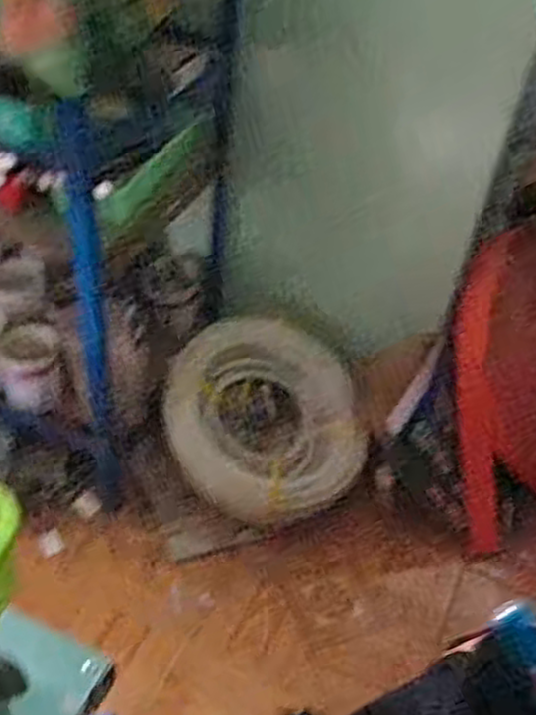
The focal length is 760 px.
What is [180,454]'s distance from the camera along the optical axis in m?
1.470

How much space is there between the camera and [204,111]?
1.453 m

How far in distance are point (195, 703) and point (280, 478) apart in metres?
0.443

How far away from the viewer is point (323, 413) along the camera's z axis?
5.232 feet

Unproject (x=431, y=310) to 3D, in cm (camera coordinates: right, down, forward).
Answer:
(30.9, -8.2, 151.5)

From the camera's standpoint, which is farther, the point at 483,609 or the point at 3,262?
the point at 3,262

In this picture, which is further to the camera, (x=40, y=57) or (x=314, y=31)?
(x=314, y=31)

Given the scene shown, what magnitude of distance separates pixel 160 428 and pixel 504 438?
0.690 m

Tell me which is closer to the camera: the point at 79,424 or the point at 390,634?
the point at 390,634

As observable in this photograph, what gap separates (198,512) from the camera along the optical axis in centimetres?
147.3

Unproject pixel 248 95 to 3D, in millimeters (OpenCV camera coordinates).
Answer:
(-38, -448, 1434)

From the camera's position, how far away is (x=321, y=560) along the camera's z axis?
1414 millimetres

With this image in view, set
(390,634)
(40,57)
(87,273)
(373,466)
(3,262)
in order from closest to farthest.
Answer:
1. (40,57)
2. (87,273)
3. (390,634)
4. (373,466)
5. (3,262)

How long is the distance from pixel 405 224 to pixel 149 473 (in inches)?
26.28

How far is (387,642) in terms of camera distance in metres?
1.322

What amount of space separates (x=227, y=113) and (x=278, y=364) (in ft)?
1.563

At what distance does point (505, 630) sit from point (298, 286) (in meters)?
1.260

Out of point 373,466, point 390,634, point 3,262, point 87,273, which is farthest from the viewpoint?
point 3,262

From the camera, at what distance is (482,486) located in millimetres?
1503

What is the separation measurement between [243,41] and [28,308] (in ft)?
2.036

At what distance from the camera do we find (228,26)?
54.33 inches

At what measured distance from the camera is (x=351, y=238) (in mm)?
1512

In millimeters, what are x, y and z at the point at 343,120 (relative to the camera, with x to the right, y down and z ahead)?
(127, -402, 1427)
